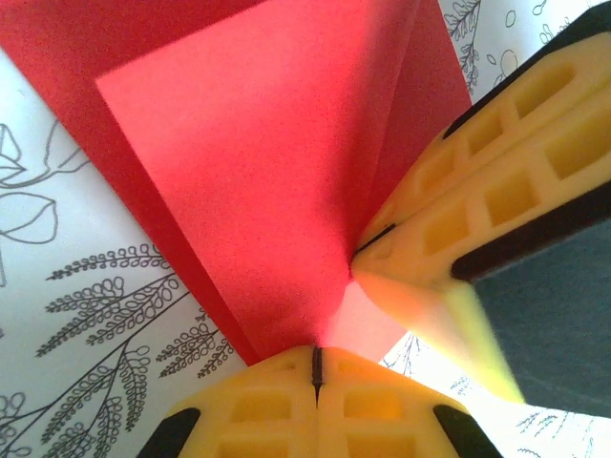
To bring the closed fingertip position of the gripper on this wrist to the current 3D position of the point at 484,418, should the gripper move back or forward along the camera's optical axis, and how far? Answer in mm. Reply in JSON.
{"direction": "forward", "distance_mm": 44}

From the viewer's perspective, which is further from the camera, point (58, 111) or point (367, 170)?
point (367, 170)

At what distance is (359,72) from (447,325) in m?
0.061

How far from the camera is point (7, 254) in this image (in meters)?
0.061

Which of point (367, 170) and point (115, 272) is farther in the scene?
point (367, 170)

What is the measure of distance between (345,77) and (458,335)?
61 millimetres

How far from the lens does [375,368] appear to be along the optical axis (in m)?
0.077

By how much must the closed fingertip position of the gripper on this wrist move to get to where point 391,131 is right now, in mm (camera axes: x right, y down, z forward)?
(20, -60, 4)

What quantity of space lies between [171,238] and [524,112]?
72 mm

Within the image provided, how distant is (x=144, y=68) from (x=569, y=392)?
0.306 feet

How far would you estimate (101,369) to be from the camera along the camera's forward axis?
0.232ft

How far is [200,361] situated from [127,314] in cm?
1.9

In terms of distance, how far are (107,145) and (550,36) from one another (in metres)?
0.149

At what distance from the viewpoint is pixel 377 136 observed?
95 millimetres

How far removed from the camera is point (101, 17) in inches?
2.46

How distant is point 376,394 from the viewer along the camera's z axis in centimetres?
6.9

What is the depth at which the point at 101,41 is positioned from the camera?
0.206 ft

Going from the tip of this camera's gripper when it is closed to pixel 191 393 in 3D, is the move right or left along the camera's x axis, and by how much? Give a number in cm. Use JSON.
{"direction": "left", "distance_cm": 2.7}

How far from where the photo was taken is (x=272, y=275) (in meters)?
0.083

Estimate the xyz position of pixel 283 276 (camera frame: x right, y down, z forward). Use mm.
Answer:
(-6, 11, 84)

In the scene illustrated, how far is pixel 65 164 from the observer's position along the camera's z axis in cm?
6.4

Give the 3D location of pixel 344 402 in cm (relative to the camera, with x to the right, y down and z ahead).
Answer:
(0.6, 3.1, 6.7)

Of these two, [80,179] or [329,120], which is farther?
[329,120]

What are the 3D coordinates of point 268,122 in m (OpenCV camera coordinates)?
(-0.008, -0.023, 0.079)

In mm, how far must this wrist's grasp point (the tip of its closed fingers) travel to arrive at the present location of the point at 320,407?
32
